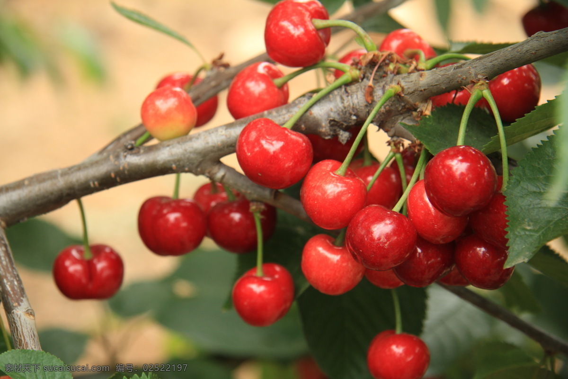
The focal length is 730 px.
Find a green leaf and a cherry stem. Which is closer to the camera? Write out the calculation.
Green leaf: pixel (448, 128), depth ≈ 23.9 cm
Cherry stem: pixel (501, 136), depth ≈ 21.5 cm
Comparison: 21.5 < 23.9
Closer: cherry stem
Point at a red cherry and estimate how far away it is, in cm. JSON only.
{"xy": [273, 154], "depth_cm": 23.5}
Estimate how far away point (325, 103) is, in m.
0.26
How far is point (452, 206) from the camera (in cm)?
21.1
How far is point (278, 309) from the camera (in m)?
0.28
